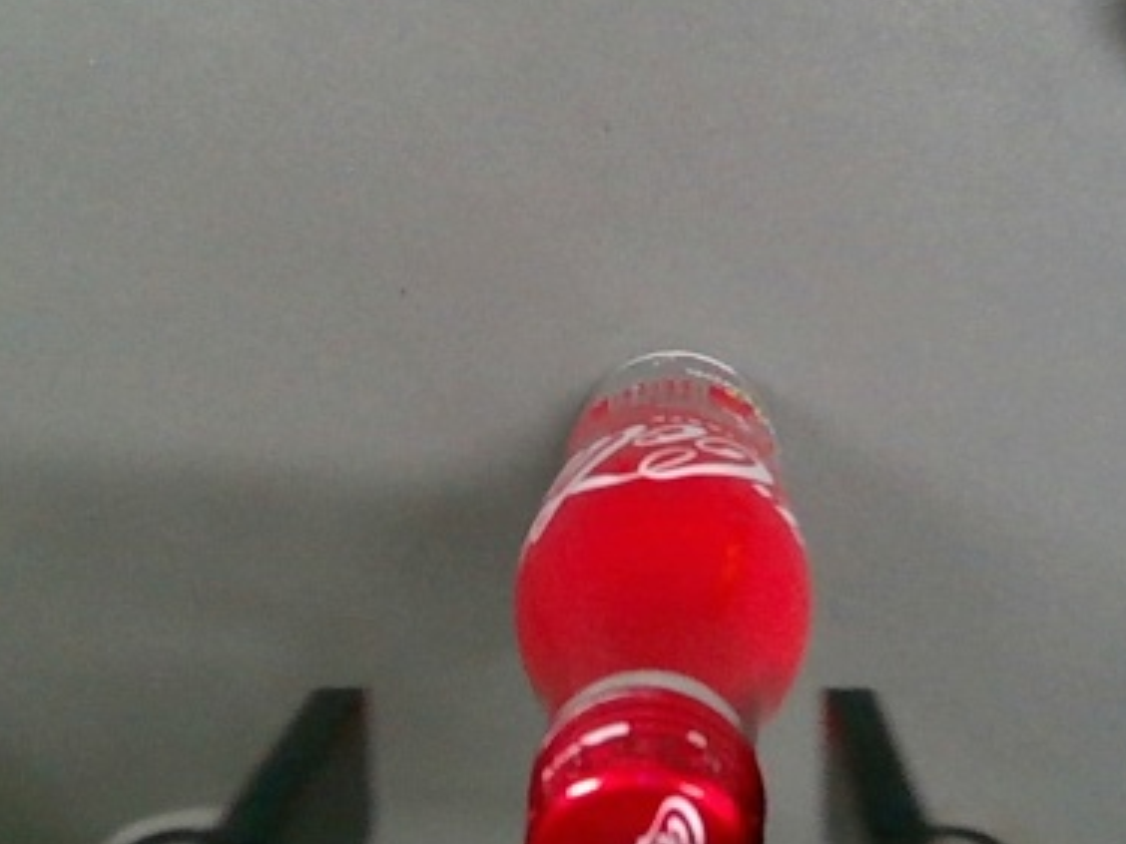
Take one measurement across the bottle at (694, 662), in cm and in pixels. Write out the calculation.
Real span ~ 4.4 cm
Endpoints: (525, 662), (801, 662)
Span in pixels = 801 - 525 = 276 px
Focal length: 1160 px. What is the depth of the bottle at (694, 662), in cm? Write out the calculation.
Distance from the camera = focal length * real span / span in pixels = 1160 * 4.4 / 276 = 18.5 cm
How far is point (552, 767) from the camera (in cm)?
13.2
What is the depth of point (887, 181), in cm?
29.4
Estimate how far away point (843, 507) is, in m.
0.307
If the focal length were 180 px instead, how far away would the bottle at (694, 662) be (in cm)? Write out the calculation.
Distance from the camera = focal length * real span / span in pixels = 180 * 4.4 / 276 = 2.9 cm
